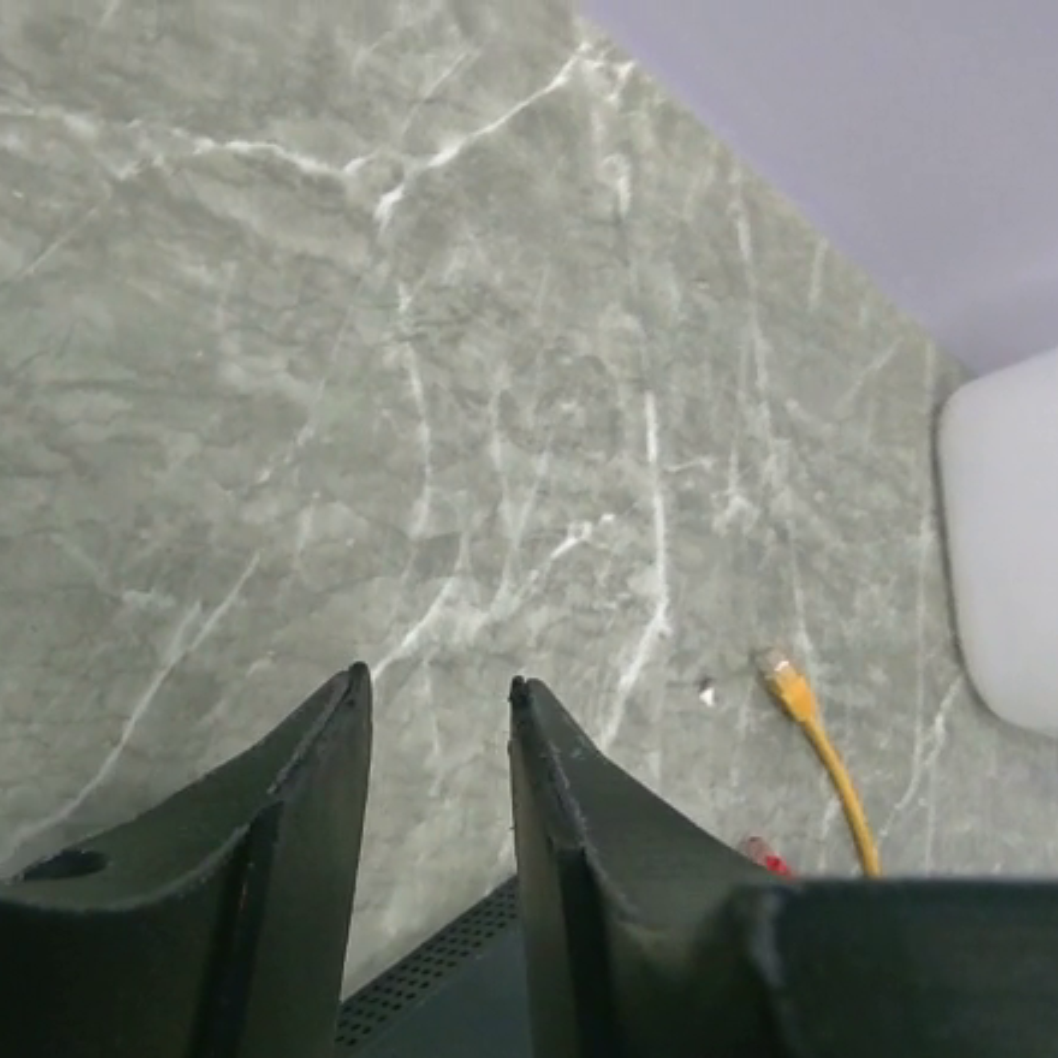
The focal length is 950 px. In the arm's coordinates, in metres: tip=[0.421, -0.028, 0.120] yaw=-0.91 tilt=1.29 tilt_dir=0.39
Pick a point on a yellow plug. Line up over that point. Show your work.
Yellow plug: pixel (785, 684)
Spot straight below the gripper: (153, 753)
Error right in the picture ≈ 0.274 m
Error up in the picture ≈ 0.054 m
Picture right, in the arm's axes = (cos(yaw), sin(yaw)) = (cos(-0.91), sin(-0.91)) = (0.614, -0.790)
Picture up, in the arm's axes = (-sin(yaw), cos(yaw)) = (0.790, 0.614)
Move = error right × picture right + error up × picture up = 0.274 × (0.614, -0.790) + 0.054 × (0.790, 0.614) = (0.211, -0.183) m
New position = tip + move = (0.421, -0.028) + (0.211, -0.183) = (0.632, -0.211) m
Length of the move = √(0.211² + (-0.183)²) = 0.279 m
Lined up before moving (within 0.02 m)? 0.279 ≥ 0.02, so no
